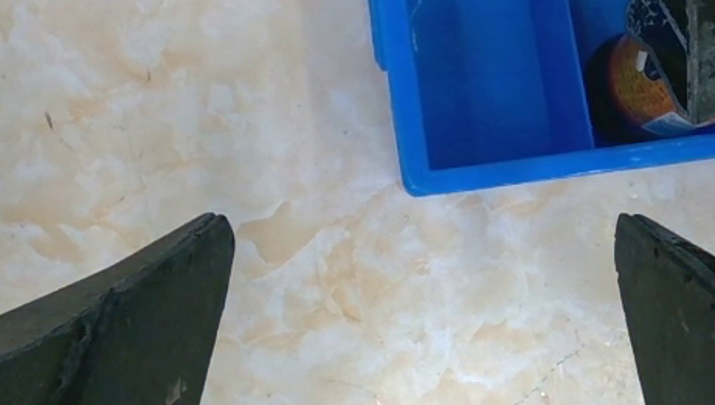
the point at [577, 398] z-depth: 36.1 cm
sensor-to-point at [602, 289] distance: 36.4 cm
farther item, the point at [469, 65] vs the point at [89, 301]: the point at [469, 65]
